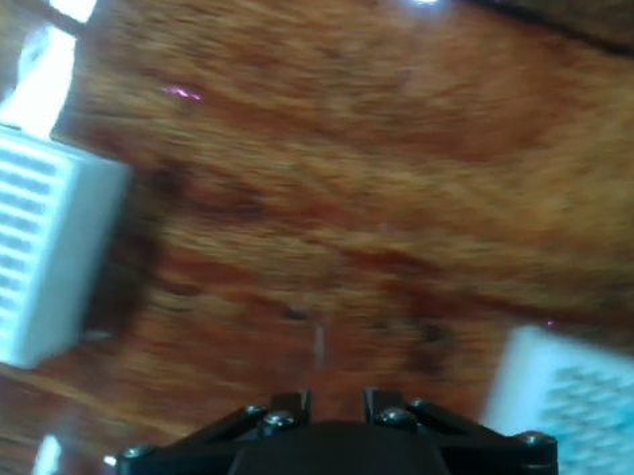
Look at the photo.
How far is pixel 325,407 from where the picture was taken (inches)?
About 14.6 inches.

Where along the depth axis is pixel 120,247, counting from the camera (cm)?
About 38.0 centimeters.

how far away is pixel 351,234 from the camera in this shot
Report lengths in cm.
About 36.6 centimeters.

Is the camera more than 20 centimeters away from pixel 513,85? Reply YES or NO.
YES.

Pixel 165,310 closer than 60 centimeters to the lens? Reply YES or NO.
YES.

